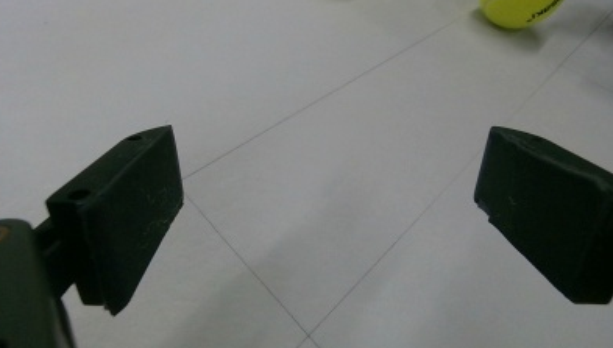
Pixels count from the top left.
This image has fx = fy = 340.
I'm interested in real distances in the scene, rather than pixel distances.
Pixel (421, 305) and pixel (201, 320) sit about 9.1cm from each other.
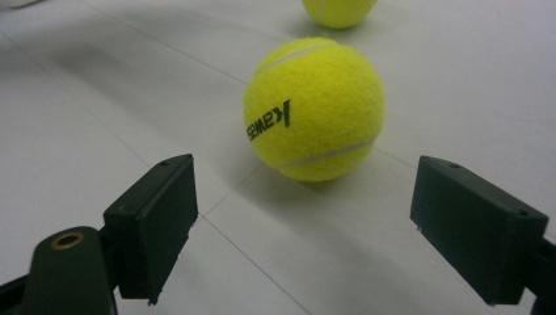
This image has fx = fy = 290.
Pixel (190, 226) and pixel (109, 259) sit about 3.1cm from each other.
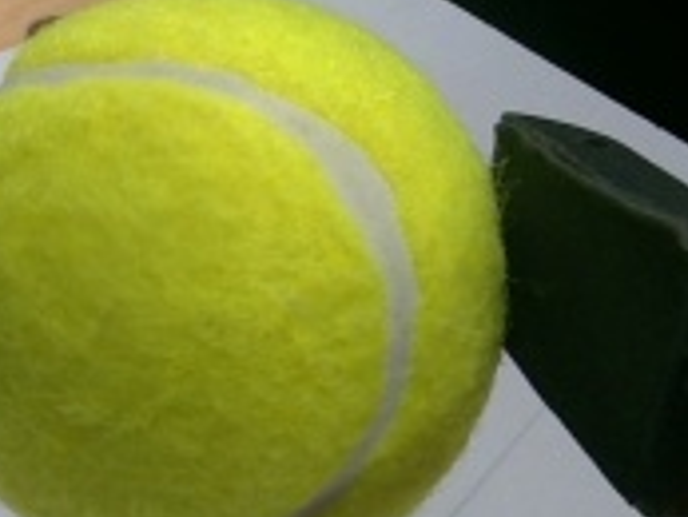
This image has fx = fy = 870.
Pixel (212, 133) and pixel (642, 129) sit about 54.2cm from each other.
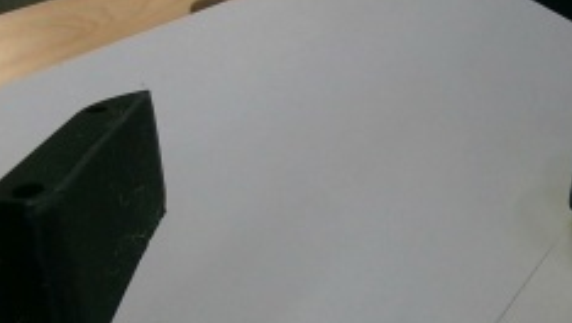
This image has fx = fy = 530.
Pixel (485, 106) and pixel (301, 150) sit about 15.0cm from each other.
